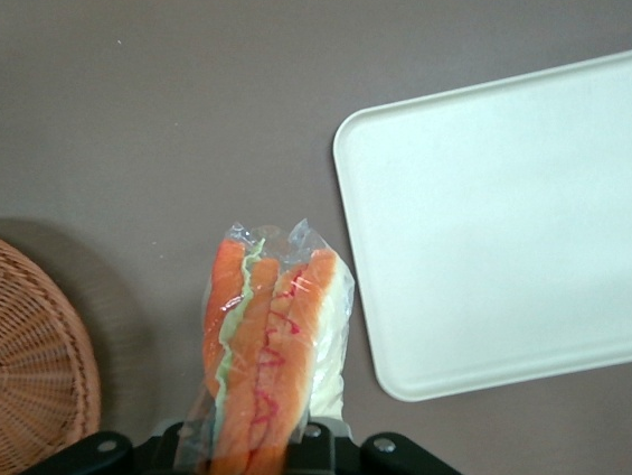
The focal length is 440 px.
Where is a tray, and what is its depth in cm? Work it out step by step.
Position in the image: (503, 219)
Edges: (487, 83), (543, 377)
Size in pixels = sqrt((543 - 487)^2 + (377 - 83)^2) = 299 px
Real size: about 27.2 cm
Depth = focal length * real size / size in pixels = 440 * 27.2 / 299 = 40.0 cm
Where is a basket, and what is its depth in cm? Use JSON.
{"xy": [0, 364], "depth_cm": 40.1}
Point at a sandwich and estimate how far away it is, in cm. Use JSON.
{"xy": [267, 352], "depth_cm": 13.4}
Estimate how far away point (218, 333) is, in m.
0.148
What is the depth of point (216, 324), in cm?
15.3
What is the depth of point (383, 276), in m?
0.396
